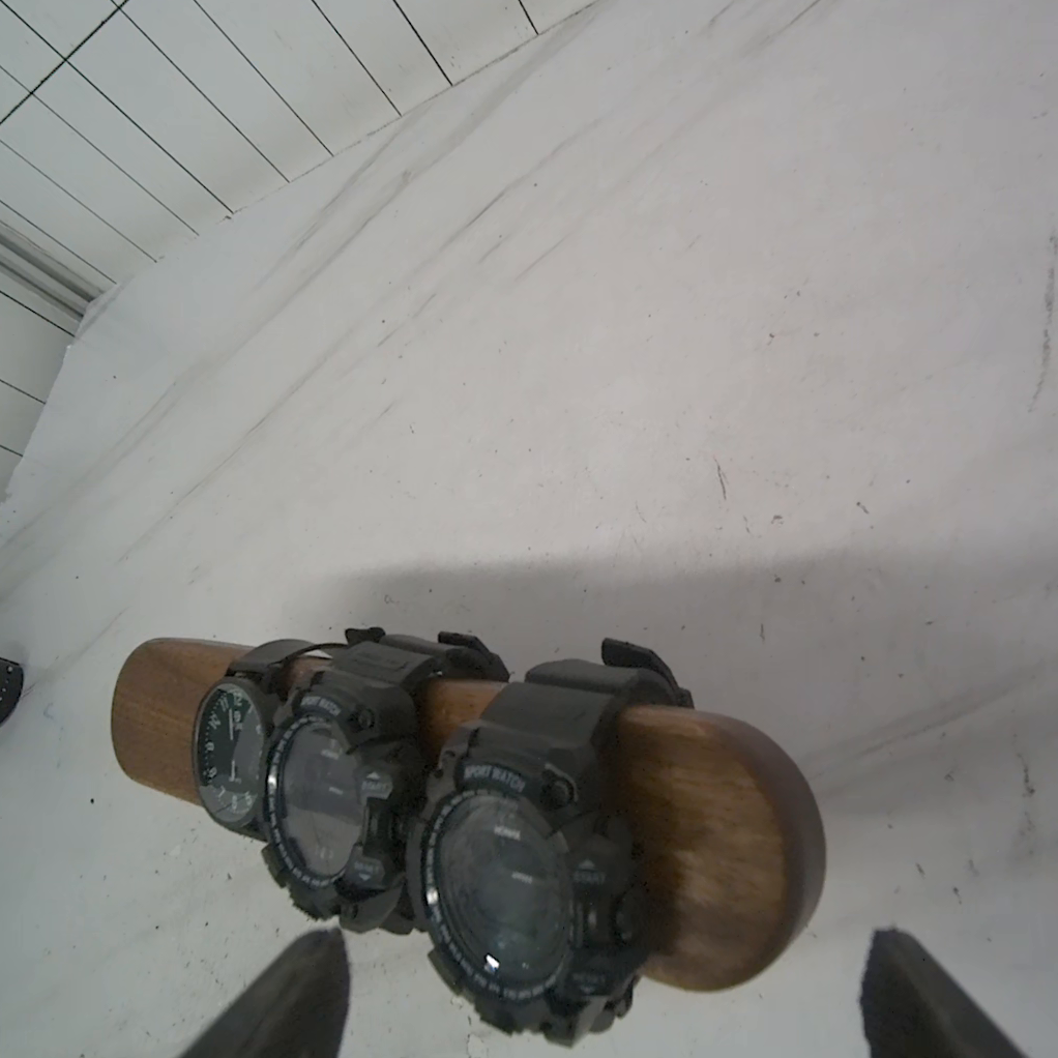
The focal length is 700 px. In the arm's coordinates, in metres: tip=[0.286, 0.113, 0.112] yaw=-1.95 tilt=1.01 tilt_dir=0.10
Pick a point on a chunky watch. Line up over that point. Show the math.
Chunky watch: at (241, 701)
Where the gripper would land: (706, 954)
Offset right in the picture: about -0.111 m
Offset up in the picture: about 0.048 m
Picture right, in the arm's axes = (cos(yaw), sin(yaw)) = (cos(-1.95), sin(-1.95)) = (-0.370, -0.929)
Picture up, in the arm's axes = (-sin(yaw), cos(yaw)) = (0.929, -0.370)
Move = offset right * picture right + offset up * picture up = -0.111 * (-0.370, -0.929) + 0.048 * (0.929, -0.370) = (0.086, 0.085) m
Target = tip + move = (0.286, 0.113) + (0.086, 0.085) = (0.372, 0.198) m
Length of the move = sqrt(0.086^2 + 0.085^2) = 0.121 m
Lined up to begin with (within 0.02 m)? 0.121 >= 0.02, so no
